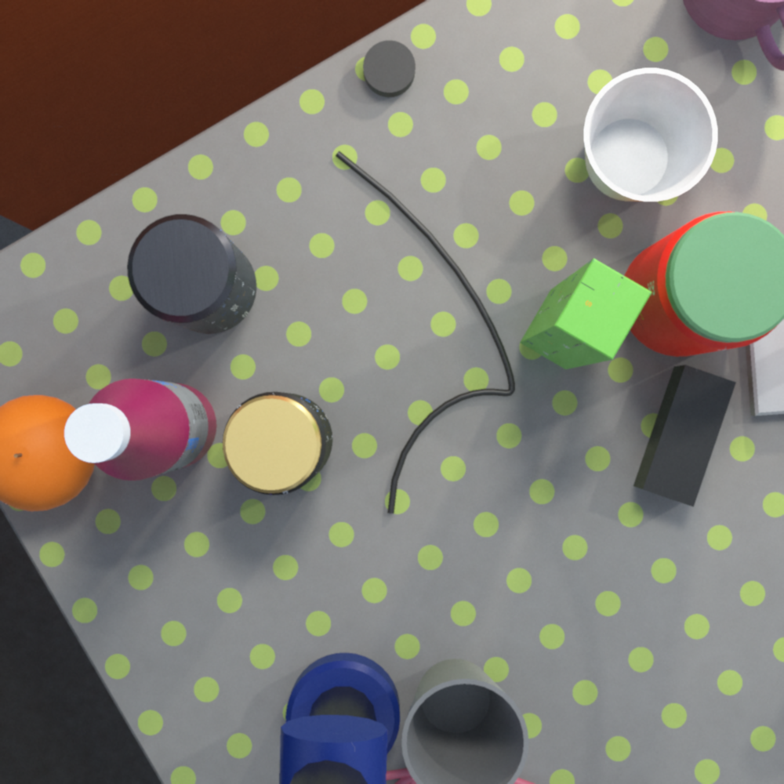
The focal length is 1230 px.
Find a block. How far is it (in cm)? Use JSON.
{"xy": [684, 434], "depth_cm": 82.4}
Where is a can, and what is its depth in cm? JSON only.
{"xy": [191, 274], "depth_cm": 73.7}
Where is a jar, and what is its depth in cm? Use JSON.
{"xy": [277, 442], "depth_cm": 74.3}
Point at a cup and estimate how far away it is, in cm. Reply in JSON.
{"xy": [463, 729], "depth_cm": 85.1}
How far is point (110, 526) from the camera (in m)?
0.857
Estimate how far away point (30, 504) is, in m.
0.801
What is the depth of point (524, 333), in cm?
85.9
